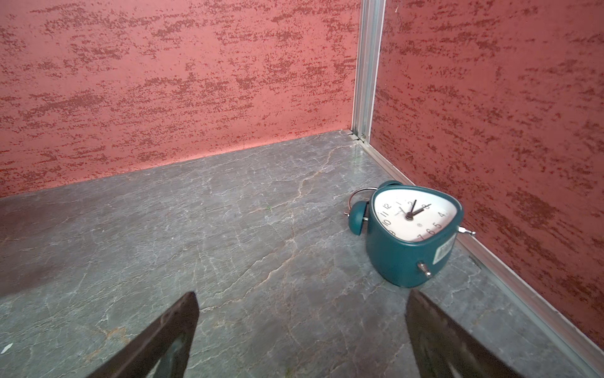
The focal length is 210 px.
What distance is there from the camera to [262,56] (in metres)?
0.387

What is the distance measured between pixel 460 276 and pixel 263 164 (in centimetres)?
30.8

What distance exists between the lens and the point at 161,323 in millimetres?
72

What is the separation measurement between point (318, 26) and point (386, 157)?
271 millimetres

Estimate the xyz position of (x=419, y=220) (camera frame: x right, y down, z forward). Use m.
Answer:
(0.111, 0.033, 0.193)

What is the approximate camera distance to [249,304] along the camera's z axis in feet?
0.661

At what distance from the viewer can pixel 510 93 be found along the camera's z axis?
0.221m

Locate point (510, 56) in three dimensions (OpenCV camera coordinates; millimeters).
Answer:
(218, -120, 216)

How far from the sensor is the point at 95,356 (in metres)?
0.179

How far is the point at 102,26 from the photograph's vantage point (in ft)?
1.026

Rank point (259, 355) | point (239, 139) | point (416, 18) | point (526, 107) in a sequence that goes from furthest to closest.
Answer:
point (239, 139) → point (416, 18) → point (526, 107) → point (259, 355)

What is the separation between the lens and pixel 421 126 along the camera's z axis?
34.4 cm

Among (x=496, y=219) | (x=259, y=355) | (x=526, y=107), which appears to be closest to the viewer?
(x=259, y=355)

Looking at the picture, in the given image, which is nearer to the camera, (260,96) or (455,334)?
(455,334)

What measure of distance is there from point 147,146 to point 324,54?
1.273 feet

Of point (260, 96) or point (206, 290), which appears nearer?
point (206, 290)

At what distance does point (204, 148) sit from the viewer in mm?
451

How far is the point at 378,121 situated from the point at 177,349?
1.548ft

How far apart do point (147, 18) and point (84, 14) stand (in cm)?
7.9

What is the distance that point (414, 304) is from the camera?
0.283 feet

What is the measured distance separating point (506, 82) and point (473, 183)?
0.115 meters

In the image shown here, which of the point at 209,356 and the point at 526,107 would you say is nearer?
the point at 209,356

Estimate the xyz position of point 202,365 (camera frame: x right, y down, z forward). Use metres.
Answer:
(-0.076, 0.136, 0.169)
